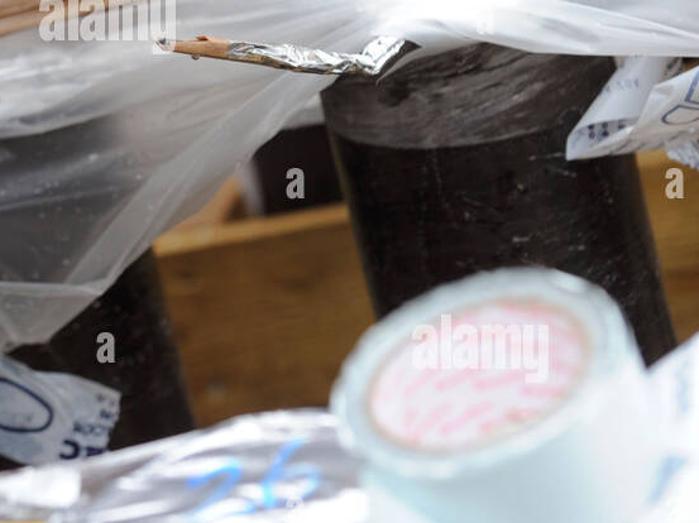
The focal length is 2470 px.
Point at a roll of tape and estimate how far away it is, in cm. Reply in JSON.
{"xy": [508, 413], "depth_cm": 80.4}
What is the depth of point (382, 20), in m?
1.08
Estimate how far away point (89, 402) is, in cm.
110.8
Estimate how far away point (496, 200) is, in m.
1.09
